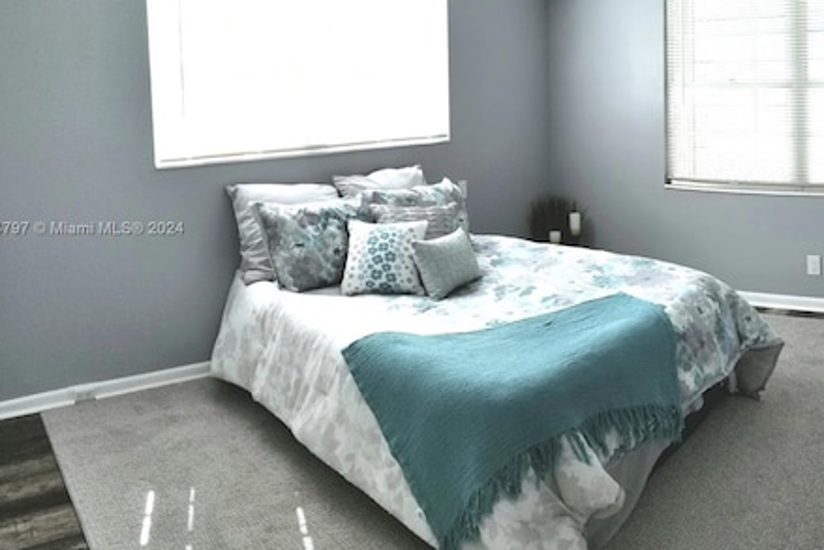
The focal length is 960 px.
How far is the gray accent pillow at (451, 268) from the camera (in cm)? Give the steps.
Edge pixels: (425, 239), (443, 298)
True size ≈ 25.7 cm
Size in the image = √((443 − 425)² + (298 − 239)²) = 62 px
Distance = focal length × true size / size in the image = 960 × 25.7 / 62 = 397.9 cm
